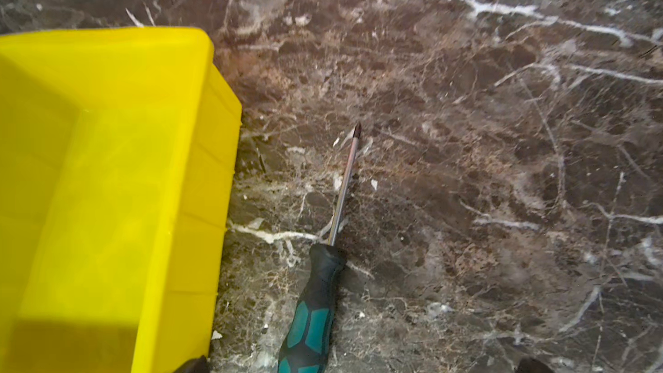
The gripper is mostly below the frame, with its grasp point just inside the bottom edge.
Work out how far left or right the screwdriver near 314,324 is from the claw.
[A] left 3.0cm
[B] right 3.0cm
[A] left 3.0cm

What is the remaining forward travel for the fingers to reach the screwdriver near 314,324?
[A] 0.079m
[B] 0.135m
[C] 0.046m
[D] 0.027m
[A] 0.079m

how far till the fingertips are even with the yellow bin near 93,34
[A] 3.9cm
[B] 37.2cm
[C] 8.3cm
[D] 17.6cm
[D] 17.6cm

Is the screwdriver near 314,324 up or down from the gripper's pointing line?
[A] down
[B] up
[A] down

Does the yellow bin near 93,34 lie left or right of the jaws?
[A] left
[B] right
[A] left

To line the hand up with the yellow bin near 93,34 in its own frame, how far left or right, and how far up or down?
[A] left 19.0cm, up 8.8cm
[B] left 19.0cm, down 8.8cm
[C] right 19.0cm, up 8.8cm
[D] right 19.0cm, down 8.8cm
[A] left 19.0cm, up 8.8cm

